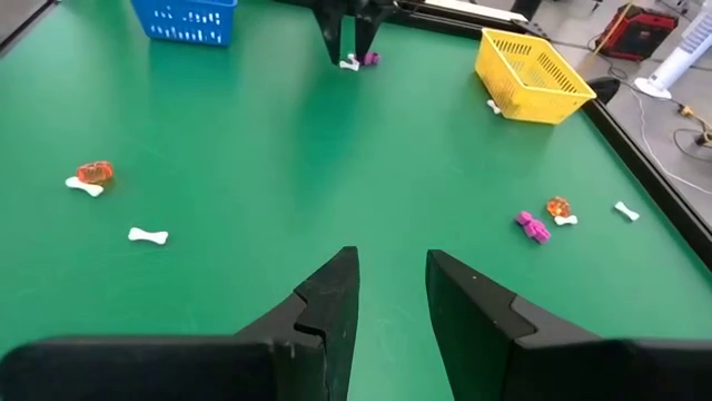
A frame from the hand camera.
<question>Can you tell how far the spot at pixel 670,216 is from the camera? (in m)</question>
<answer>roughly 0.416 m</answer>
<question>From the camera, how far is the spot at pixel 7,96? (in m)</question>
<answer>roughly 0.319 m</answer>
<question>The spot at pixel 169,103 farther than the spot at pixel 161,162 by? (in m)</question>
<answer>roughly 0.053 m</answer>
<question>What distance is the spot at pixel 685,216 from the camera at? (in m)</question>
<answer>roughly 0.402 m</answer>
